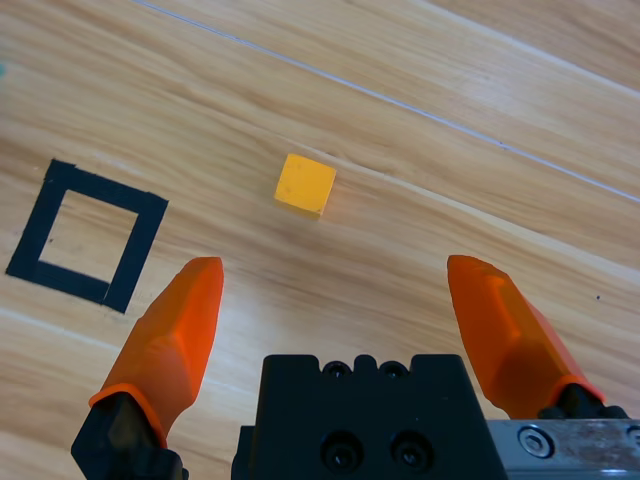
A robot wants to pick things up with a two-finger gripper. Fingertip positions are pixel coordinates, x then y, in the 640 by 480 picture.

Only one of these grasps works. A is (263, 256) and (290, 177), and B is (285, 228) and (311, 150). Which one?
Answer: B

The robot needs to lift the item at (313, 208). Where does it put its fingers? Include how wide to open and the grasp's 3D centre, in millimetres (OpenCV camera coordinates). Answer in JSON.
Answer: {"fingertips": [[269, 178], [337, 202]], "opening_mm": 62, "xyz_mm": [-14, -49, 334]}

